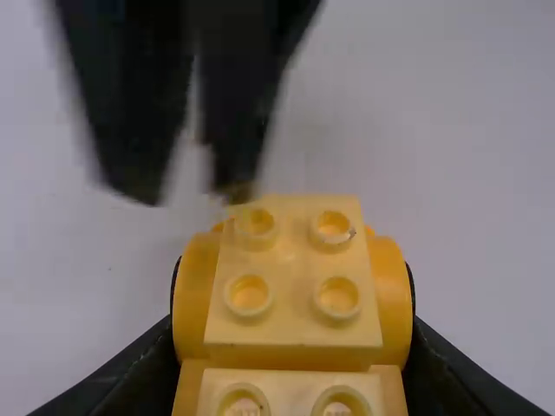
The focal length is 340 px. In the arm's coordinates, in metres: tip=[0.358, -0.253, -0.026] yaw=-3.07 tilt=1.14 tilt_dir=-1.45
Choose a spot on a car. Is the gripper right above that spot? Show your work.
Car: pixel (295, 325)
Going straight down, the gripper lands at: (286, 334)
Offset right in the image ≈ 0.004 m
Offset up in the image ≈ -0.009 m, after correcting for the viewing angle (in raw pixels, the point is above the landing spot)
Image right, in the arm's axes = (cos(yaw), sin(yaw)) = (cos(-3.07), sin(-3.07)) = (-0.997, -0.072)
Image up, in the arm's axes = (-sin(yaw), cos(yaw)) = (0.072, -0.997)
Move = offset right * image right + offset up * image up = 0.004 * (-0.997, -0.072) + (-0.009) * (0.072, -0.997) = (-0.005, 0.009) m
New position = tip + move = (0.358, -0.253) + (-0.005, 0.009) = (0.353, -0.244) m
Distance to move = sqrt((-0.005)^2 + 0.009^2) = 0.010 m
Lined up (within 0.02 m)? 0.010 < 0.02, so yes
